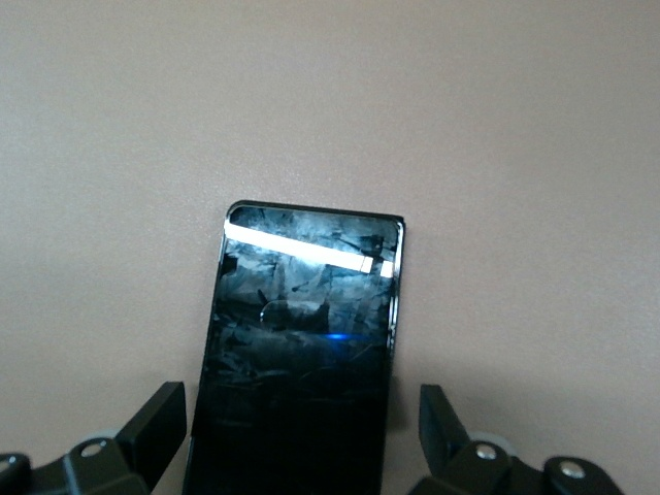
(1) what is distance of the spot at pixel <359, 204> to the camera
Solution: 17.0 centimetres
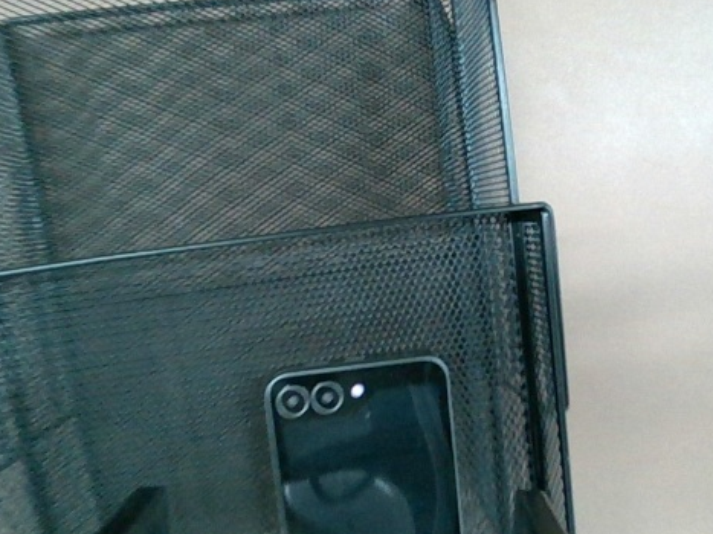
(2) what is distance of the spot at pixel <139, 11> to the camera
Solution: 33.9 centimetres
